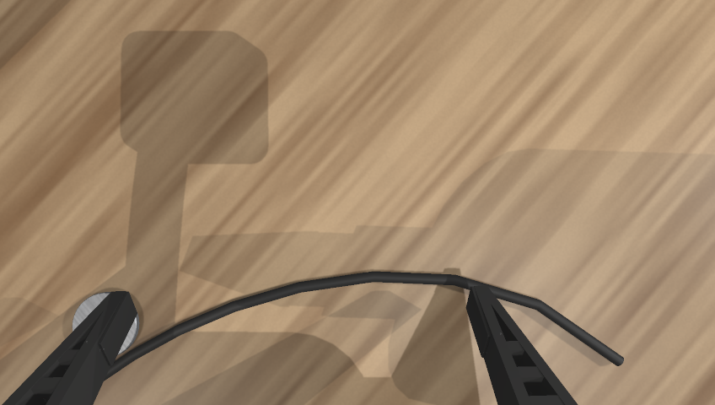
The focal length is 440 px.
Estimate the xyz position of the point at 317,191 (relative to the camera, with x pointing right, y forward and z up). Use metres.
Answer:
(-0.012, 0.135, 0.003)

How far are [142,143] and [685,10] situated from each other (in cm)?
17.6

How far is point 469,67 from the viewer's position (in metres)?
0.137

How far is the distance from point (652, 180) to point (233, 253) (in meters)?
0.130

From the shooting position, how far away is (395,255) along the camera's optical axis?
5.25 inches

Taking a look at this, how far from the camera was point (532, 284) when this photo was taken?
0.433 feet

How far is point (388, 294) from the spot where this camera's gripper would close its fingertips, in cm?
2.8

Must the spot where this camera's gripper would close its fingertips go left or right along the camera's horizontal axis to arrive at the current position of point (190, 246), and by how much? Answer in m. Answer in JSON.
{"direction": "left", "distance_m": 0.037}

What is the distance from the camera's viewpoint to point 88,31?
13.9 centimetres

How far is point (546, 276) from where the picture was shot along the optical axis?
5.20 inches

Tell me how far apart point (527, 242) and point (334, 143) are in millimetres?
67

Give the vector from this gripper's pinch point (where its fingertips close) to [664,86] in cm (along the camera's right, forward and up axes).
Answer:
(11.0, 1.6, 6.3)

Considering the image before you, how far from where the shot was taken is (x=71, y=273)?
0.441ft

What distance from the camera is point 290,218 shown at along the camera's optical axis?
134 mm

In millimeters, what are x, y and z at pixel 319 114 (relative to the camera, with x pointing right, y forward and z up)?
(-12, 136, 28)

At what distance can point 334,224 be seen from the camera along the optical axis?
5.28 inches

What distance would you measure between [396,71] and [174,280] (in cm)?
9.5

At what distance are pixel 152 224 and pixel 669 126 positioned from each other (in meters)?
0.163

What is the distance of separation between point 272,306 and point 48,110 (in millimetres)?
95

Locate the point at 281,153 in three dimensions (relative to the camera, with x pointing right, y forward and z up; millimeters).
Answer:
(-24, 136, 15)

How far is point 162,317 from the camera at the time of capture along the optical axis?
0.133m
